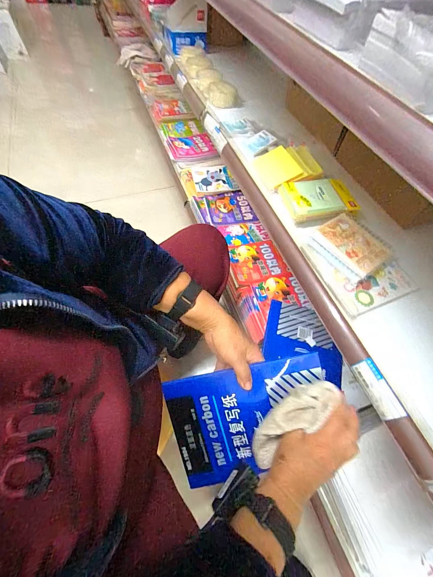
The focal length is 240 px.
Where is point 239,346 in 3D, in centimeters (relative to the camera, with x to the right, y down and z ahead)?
(3.6, 8.9, 37.8)

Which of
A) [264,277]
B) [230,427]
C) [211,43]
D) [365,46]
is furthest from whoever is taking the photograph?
[211,43]

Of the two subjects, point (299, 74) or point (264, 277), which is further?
point (264, 277)

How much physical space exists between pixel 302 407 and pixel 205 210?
681 millimetres

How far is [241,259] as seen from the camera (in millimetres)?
725

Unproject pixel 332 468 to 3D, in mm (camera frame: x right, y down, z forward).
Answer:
(151, 234, 321)

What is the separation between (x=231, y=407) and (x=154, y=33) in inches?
56.17

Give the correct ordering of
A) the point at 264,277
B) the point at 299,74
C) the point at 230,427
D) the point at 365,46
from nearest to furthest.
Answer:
the point at 365,46 → the point at 299,74 → the point at 230,427 → the point at 264,277

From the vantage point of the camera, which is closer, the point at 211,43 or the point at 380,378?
the point at 380,378

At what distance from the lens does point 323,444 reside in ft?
1.053

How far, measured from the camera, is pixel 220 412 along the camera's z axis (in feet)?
1.323

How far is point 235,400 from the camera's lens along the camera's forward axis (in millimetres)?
397

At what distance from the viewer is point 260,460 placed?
1.241 ft

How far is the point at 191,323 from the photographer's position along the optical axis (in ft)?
1.314

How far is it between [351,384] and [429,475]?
0.851 feet

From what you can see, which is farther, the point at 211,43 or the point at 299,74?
the point at 211,43

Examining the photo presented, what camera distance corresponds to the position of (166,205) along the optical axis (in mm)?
1302

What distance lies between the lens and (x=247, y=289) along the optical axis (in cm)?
67.4

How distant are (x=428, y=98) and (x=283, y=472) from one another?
0.432 metres

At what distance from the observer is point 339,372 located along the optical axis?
57.3 centimetres

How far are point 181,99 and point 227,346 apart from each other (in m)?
1.426

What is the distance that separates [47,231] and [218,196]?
71.1 cm

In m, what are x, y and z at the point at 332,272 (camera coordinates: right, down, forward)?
(0.205, -0.029, 0.429)
